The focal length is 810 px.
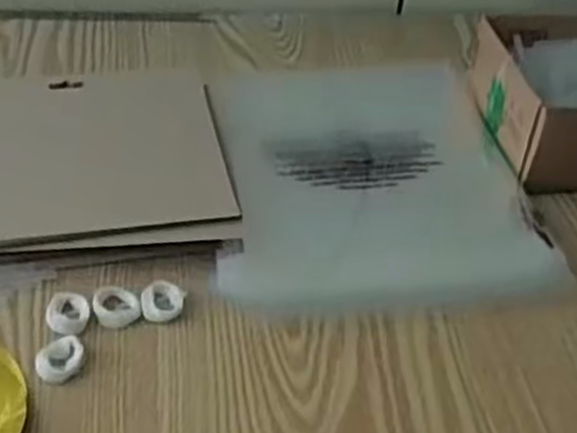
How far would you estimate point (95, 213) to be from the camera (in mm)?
520

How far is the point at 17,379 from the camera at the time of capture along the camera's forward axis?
16.52 inches

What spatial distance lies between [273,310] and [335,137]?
0.526 feet

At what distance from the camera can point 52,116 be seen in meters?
0.58

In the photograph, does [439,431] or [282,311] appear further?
[282,311]

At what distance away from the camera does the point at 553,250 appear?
0.51m

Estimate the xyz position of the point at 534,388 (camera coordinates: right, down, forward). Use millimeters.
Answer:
(134, 94, 448)

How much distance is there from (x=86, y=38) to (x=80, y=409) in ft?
1.22

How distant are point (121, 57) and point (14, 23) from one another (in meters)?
0.10

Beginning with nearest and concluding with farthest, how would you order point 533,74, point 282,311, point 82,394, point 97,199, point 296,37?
point 82,394, point 282,311, point 97,199, point 533,74, point 296,37

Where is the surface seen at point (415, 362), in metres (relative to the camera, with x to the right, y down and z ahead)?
(0.071, 0.081, 0.455)

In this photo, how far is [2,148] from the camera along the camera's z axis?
0.55m

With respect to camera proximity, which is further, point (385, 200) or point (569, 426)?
point (385, 200)

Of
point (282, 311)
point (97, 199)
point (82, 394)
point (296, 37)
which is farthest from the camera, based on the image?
point (296, 37)

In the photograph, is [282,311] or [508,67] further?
[508,67]

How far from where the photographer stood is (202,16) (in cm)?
72.2

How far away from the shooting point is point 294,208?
1.772ft

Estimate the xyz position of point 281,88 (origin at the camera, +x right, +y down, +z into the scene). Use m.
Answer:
(-0.005, -0.096, 0.609)

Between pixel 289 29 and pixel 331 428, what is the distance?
1.325 ft

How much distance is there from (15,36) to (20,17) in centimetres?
2.9

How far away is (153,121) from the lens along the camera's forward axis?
57.9 centimetres

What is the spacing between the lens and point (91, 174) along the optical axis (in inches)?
21.37

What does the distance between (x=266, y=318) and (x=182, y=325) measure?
0.160 ft
